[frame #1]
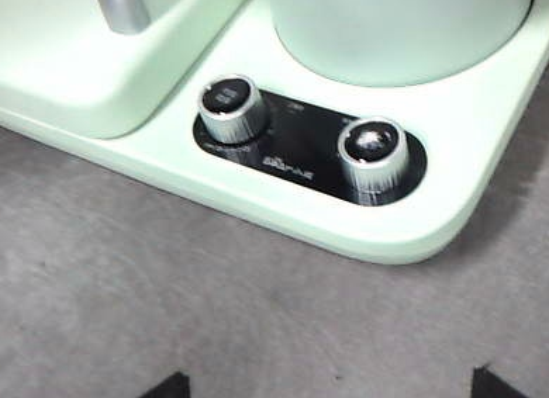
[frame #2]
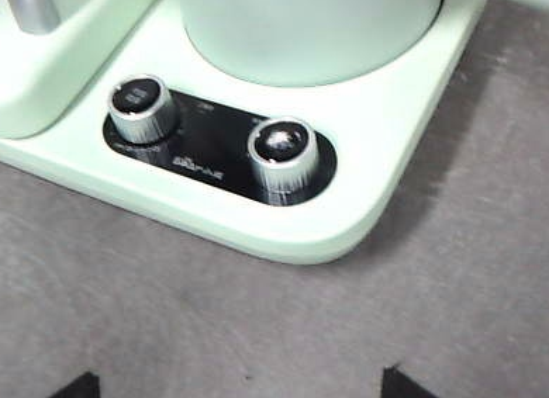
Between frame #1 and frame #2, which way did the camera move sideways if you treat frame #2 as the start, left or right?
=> left
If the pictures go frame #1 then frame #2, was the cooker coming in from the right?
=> yes
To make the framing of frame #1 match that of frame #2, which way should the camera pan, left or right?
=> right
